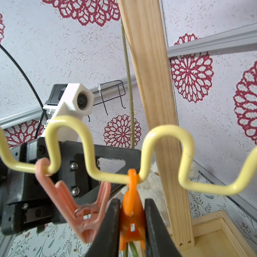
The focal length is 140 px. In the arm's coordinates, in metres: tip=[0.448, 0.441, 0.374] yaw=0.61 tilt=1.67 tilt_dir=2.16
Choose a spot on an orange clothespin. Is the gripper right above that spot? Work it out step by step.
Orange clothespin: at (132, 217)
Where the gripper would land: (133, 207)
Offset right in the image: about 0.000 m
Offset up in the image: about -0.011 m
Image right, in the arm's axes = (cos(yaw), sin(yaw)) = (cos(0.61), sin(0.61)) = (0.820, 0.573)
Image up, in the arm's axes = (-sin(yaw), cos(yaw)) = (-0.573, 0.820)
Move = offset right * image right + offset up * image up = 0.000 * (0.820, 0.573) + (-0.011) * (-0.573, 0.820) = (0.006, -0.009) m
New position = tip + move = (0.448, 0.441) + (0.006, -0.009) = (0.454, 0.432) m
Distance to move = sqrt(0.006^2 + (-0.009)^2) = 0.011 m
Lined up (within 0.02 m)? 0.011 < 0.02, so yes
